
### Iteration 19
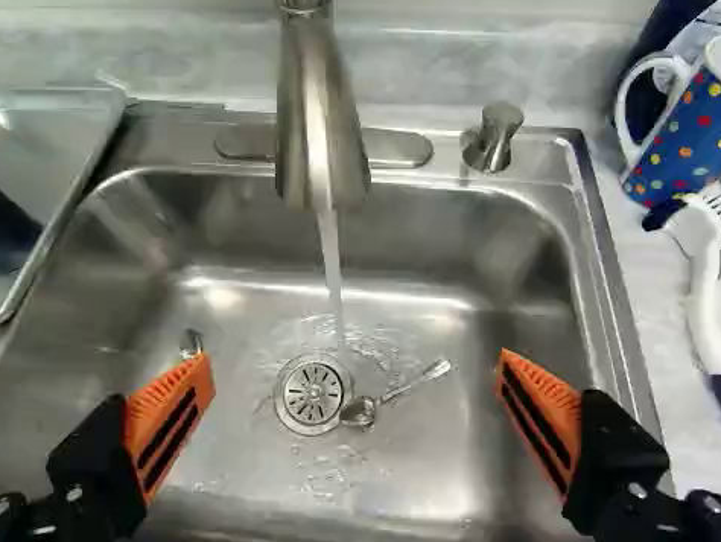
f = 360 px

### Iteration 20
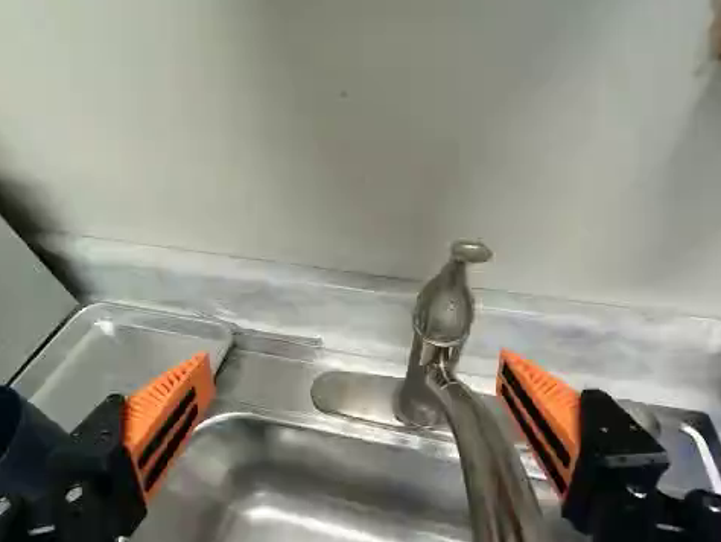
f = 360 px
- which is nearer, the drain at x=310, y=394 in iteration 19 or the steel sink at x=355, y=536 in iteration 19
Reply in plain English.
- The steel sink, it seems.
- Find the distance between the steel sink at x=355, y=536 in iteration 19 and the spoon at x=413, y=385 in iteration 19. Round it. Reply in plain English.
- 19 centimeters or so.
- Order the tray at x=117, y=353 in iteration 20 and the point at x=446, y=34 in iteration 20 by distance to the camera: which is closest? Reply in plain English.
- I'd say the point at x=446, y=34 in iteration 20.
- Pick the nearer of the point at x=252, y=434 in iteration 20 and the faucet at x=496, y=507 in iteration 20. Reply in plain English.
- Closer: the faucet at x=496, y=507 in iteration 20
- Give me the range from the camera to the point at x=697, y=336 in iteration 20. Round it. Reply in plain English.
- 38 centimeters from the camera.
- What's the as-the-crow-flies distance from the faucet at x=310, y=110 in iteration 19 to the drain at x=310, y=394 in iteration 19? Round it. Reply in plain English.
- About 42 centimeters.
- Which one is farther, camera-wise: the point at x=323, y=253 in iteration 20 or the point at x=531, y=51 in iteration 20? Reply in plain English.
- The point at x=323, y=253 in iteration 20 is more distant.
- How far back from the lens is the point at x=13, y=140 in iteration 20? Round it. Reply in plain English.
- That's 40 centimeters.
